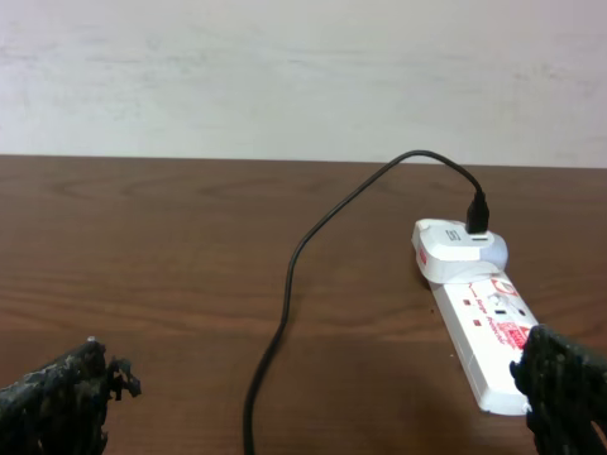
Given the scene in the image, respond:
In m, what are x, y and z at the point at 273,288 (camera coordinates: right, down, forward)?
(-0.027, 0.056, 0.374)

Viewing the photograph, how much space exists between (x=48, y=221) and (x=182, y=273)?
200mm

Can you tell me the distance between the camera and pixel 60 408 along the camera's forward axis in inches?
2.95

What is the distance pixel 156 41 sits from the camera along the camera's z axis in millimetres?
536

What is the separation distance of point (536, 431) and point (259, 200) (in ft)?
1.476

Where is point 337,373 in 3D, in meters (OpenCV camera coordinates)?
(0.024, 0.105, 0.296)

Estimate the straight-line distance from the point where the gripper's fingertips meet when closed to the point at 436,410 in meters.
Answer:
0.216

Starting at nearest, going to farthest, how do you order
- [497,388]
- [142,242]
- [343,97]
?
1. [497,388]
2. [142,242]
3. [343,97]

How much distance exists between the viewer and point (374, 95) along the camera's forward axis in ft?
1.878

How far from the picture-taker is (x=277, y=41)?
53.5cm

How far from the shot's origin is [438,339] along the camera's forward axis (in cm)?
32.5

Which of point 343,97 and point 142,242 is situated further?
point 343,97

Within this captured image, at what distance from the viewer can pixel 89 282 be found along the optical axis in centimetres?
37.8

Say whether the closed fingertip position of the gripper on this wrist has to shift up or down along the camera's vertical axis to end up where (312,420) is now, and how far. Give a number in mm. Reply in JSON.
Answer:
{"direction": "down", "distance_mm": 90}

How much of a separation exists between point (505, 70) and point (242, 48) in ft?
1.168

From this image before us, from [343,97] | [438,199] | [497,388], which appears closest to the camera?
[497,388]

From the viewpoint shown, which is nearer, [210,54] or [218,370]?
[218,370]

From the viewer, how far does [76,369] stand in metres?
0.082

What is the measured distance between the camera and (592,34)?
52.6 centimetres

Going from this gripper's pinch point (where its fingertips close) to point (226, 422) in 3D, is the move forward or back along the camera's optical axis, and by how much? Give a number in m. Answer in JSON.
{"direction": "forward", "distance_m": 0.168}

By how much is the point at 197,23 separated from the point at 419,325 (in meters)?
0.455

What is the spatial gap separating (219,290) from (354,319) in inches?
4.87

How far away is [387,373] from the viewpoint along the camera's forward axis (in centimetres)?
29.6

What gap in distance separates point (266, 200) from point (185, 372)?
266 millimetres

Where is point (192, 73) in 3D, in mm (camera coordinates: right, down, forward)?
(-151, -210, 558)

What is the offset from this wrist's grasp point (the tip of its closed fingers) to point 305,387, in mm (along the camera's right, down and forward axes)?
(2, 77, 191)

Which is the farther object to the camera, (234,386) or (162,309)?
(162,309)
